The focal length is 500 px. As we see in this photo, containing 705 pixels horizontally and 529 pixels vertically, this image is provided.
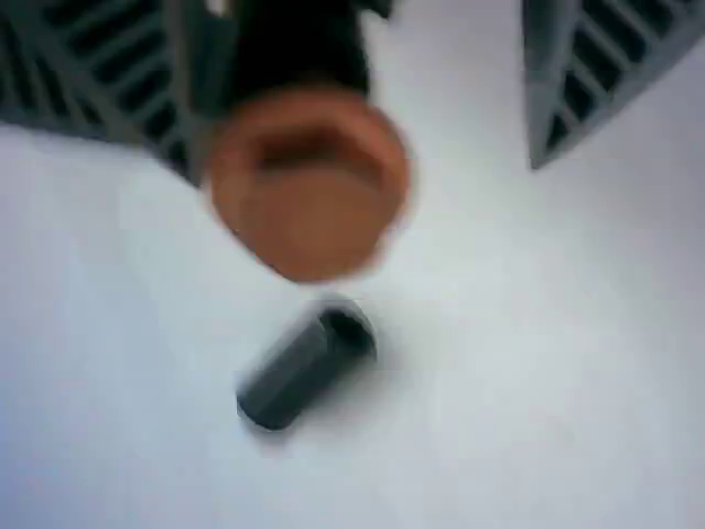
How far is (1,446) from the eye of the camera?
207mm

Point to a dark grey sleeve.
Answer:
[305,369]

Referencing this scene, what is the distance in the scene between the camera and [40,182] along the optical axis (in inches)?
9.48
